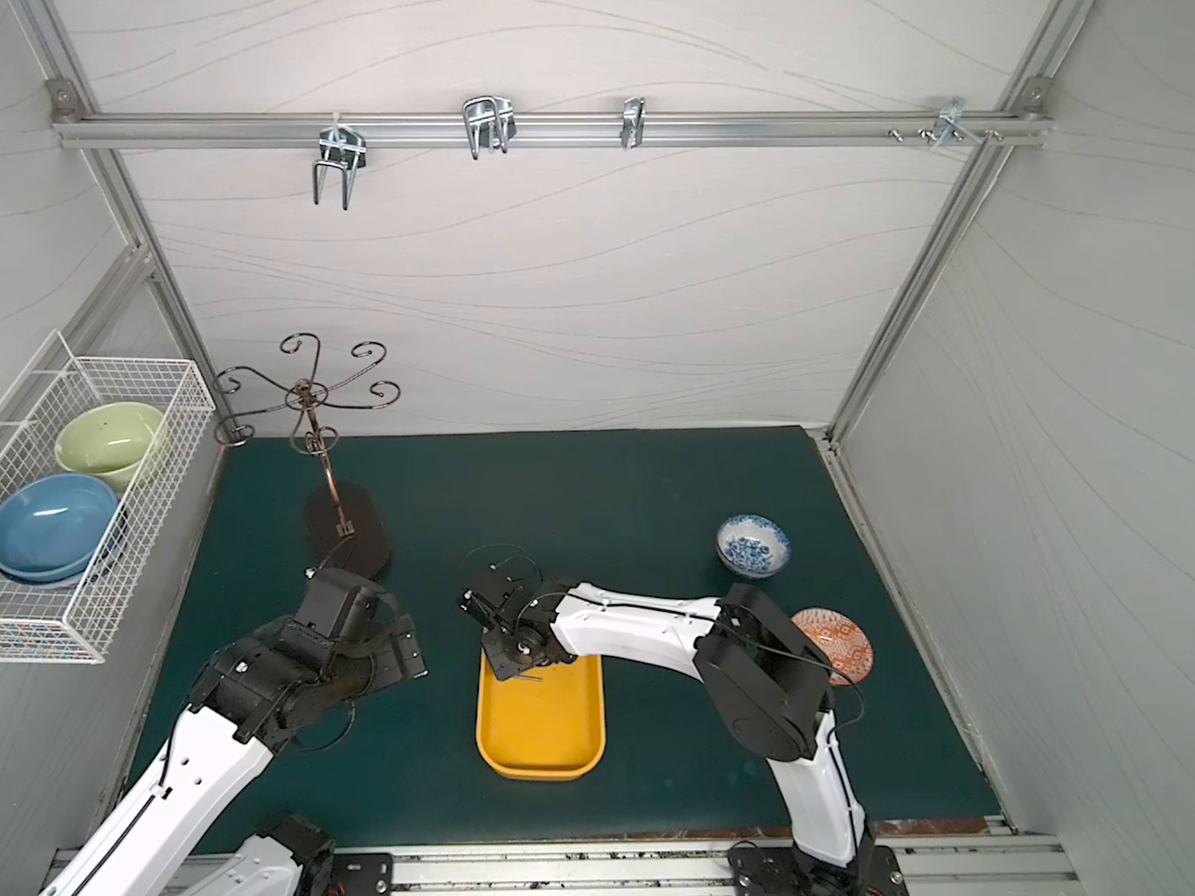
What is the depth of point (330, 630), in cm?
54.5
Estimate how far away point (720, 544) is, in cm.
102.2
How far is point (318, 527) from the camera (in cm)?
107.4
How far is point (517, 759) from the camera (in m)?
0.855
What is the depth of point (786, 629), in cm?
55.0
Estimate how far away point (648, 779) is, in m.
0.831
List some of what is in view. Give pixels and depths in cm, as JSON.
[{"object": "bronze hook stand", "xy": [348, 531], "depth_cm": 107.2}, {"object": "blue white patterned bowl", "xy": [754, 547], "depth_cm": 105.8}]
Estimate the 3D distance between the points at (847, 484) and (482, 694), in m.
0.834
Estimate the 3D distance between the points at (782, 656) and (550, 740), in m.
0.407
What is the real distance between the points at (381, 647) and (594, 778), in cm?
36.2
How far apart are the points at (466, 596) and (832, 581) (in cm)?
63.8
